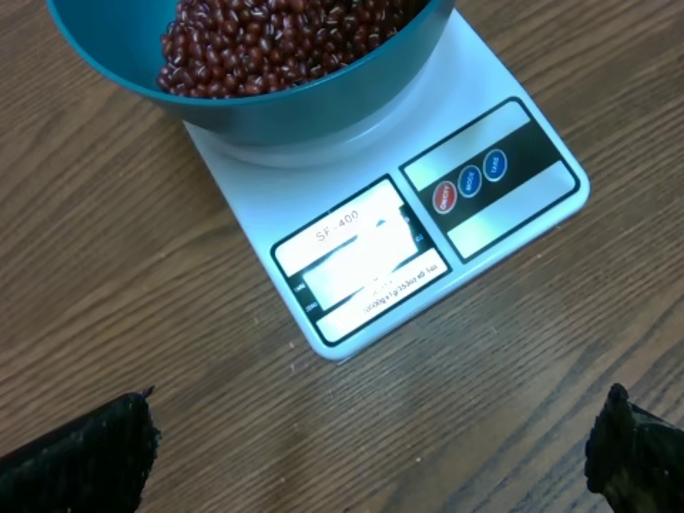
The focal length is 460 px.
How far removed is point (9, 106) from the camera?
0.993 ft

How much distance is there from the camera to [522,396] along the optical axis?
7.96 inches

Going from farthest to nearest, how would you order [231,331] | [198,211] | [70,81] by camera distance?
[70,81] > [198,211] > [231,331]

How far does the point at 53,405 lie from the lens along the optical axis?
0.246m

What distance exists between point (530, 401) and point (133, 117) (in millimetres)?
267

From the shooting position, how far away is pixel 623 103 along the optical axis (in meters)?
0.227

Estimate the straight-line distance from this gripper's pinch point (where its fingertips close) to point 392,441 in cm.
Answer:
12.5

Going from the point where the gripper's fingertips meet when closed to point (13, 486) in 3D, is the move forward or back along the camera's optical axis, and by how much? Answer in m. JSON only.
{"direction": "back", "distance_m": 0.029}

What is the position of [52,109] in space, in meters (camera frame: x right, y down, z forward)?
(-0.176, -0.090, 0.296)

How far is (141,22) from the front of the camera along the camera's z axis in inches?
8.58

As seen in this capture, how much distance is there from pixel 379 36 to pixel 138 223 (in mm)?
162

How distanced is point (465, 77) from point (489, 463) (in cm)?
18.1

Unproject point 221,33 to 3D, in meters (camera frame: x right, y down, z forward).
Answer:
(-0.054, -0.101, 0.214)

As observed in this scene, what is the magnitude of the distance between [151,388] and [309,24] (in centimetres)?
19.0

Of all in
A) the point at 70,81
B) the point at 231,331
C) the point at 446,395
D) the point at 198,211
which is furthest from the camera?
the point at 70,81

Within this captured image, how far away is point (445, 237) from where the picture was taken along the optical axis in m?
0.211

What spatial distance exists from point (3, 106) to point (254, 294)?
210 mm

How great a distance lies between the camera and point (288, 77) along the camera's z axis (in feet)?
0.662

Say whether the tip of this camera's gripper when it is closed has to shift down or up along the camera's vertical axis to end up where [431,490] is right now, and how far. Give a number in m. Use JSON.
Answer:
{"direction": "down", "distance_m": 0.069}

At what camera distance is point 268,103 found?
0.151m

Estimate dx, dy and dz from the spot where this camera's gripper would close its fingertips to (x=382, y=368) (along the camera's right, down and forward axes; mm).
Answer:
(12, 19, 123)

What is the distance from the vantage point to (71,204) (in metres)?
0.275

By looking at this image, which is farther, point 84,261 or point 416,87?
point 84,261

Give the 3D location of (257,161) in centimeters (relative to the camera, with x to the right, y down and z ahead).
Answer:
(-4.2, -4.7, 23.5)

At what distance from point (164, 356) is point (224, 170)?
9.9cm

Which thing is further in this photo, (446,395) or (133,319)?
(133,319)

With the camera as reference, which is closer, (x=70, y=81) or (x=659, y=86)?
(x=659, y=86)
